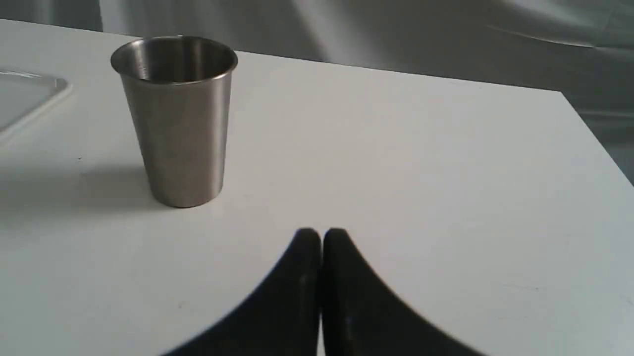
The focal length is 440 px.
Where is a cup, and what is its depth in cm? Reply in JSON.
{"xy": [179, 123], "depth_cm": 32.0}
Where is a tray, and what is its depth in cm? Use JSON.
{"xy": [30, 93], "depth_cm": 49.1}
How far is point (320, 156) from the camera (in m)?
0.466
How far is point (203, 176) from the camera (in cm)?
36.2
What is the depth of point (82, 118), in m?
0.465
